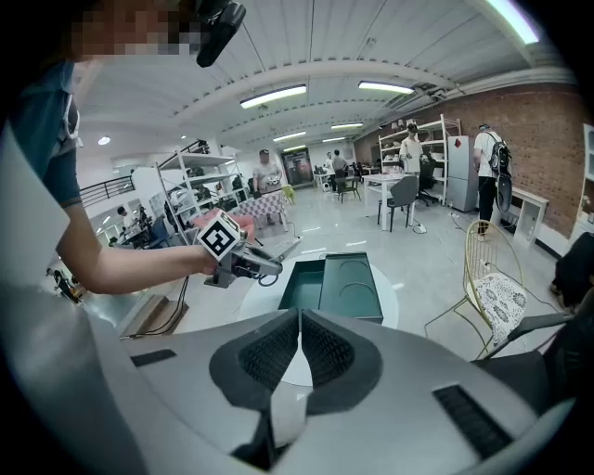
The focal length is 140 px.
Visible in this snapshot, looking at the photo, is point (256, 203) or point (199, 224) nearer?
point (199, 224)

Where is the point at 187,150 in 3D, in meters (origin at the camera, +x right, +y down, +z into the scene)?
(-7.870, -6.089, 7.276)

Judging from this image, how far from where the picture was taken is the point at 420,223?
9.321ft

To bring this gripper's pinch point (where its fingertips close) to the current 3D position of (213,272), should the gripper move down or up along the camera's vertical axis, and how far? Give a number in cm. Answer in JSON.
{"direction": "down", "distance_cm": 4.7}

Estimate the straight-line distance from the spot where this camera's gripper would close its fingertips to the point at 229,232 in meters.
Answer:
0.281

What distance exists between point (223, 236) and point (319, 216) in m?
4.571

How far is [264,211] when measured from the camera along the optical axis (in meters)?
3.864

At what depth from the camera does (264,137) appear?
22.780ft

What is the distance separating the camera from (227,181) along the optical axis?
5179mm

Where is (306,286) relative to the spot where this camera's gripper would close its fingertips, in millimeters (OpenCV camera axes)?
(41, 188, 555)

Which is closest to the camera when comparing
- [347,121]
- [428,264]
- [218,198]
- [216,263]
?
[216,263]

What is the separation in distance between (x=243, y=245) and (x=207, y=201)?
3.710 metres

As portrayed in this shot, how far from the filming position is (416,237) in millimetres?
2408

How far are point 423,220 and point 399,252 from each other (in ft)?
5.916

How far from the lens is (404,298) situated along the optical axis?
1419mm

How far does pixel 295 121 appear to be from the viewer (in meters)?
5.843

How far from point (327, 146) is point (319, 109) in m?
2.740

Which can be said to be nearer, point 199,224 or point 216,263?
point 216,263

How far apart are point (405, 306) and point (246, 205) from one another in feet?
13.494

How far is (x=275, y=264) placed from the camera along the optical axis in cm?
40.9

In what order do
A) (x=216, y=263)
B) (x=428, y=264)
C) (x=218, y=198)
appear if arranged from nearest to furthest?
(x=216, y=263) → (x=428, y=264) → (x=218, y=198)

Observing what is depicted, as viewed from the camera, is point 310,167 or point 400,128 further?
point 310,167

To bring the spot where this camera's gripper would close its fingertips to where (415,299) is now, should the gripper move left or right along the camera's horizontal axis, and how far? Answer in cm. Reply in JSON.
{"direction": "right", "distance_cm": 143.7}

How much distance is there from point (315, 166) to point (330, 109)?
129.95 inches

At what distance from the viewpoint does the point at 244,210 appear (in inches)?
151.93

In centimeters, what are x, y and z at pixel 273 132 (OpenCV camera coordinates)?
(-147.3, -584.7, 660.6)

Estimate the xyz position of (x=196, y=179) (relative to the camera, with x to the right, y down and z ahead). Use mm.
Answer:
(-2550, -1422, 2825)
